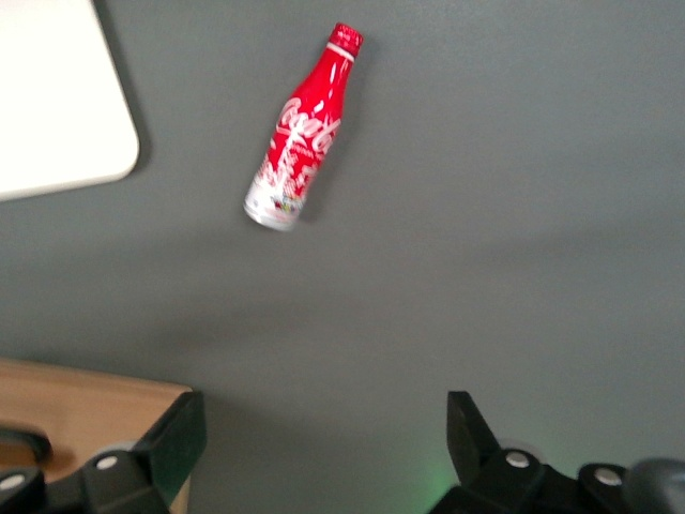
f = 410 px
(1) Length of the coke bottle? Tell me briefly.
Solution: That's around 188 mm.
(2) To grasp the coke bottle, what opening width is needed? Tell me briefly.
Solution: The coke bottle: about 51 mm.
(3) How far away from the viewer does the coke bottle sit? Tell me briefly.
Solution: 354 mm.
